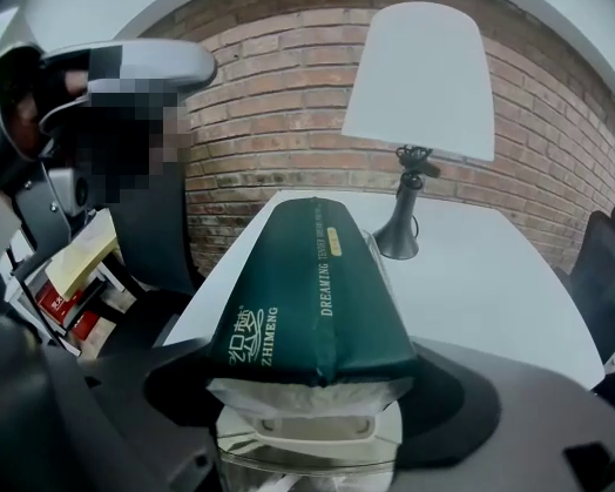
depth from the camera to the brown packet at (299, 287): Not visible
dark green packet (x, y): (317, 296)
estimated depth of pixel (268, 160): 543 mm
